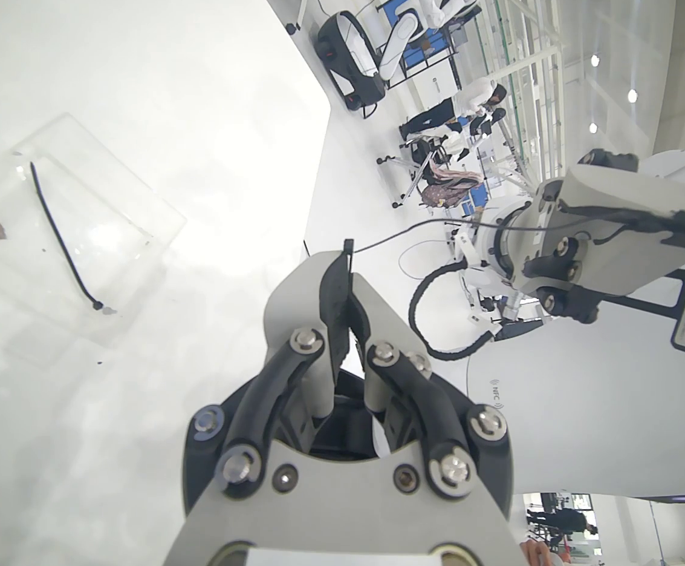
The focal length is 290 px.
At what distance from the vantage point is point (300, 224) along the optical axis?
0.422 meters

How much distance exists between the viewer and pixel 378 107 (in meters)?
3.392

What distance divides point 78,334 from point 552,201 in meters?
0.296

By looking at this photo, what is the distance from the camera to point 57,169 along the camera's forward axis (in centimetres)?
18.4

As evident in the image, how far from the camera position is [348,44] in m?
2.134

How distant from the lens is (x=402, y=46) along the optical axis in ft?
7.455

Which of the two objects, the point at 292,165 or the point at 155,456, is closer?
the point at 155,456

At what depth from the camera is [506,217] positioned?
232 millimetres

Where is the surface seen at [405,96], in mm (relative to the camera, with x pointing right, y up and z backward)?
(971, 2892, -4323)

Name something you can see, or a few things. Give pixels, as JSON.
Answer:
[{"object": "zip tie", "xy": [402, 235]}]

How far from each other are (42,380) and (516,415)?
45.8 cm

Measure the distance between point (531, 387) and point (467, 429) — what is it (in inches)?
14.71

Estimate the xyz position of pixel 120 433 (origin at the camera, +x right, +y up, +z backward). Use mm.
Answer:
(-147, -99, -187)

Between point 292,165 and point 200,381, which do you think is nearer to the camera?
point 200,381

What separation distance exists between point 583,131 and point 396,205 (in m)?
4.267

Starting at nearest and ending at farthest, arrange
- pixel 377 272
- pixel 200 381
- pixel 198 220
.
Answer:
1. pixel 200 381
2. pixel 198 220
3. pixel 377 272

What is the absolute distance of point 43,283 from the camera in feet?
0.552

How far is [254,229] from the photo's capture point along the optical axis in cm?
33.8
